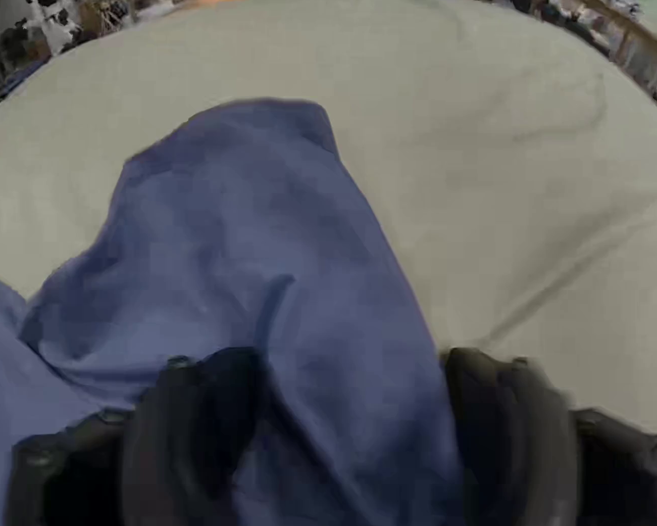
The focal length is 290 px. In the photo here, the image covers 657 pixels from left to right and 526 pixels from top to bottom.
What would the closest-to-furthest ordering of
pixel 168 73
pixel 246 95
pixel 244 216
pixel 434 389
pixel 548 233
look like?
1. pixel 434 389
2. pixel 244 216
3. pixel 548 233
4. pixel 246 95
5. pixel 168 73

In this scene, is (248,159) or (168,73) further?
(168,73)

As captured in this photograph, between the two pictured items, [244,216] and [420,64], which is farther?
[420,64]

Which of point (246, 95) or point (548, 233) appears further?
point (246, 95)

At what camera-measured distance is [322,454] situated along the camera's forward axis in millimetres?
75

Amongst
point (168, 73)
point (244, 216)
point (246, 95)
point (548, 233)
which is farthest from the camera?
point (168, 73)

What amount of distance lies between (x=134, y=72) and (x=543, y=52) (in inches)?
22.43

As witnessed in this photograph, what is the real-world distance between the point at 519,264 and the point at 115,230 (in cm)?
18.6

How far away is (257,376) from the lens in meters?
0.086

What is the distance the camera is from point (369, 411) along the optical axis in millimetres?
78

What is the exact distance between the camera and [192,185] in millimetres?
109

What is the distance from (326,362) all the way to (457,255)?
77 millimetres

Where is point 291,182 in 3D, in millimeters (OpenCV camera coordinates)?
(-14, -31, 106)

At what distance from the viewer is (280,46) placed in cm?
23.8

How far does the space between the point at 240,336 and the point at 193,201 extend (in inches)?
2.23

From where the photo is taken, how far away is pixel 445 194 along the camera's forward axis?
0.451 feet

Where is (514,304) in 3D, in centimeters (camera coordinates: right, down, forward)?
(8.2, 2.1, 10.9)

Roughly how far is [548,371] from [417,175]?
11.8cm

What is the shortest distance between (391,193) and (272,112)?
0.249ft

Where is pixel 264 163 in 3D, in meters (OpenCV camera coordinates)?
(-0.026, -0.039, 0.109)

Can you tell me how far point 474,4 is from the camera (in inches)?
15.21

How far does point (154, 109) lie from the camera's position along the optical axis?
193 millimetres

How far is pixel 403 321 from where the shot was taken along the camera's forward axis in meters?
0.087
